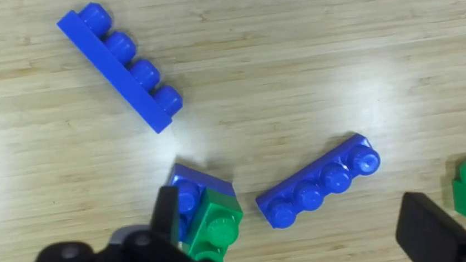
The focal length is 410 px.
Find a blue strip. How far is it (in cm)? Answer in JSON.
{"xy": [319, 180], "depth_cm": 40.3}
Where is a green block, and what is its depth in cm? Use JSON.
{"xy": [213, 218], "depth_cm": 34.4}
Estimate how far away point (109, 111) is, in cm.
39.5
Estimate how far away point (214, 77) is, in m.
0.395
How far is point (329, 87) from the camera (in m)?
0.405
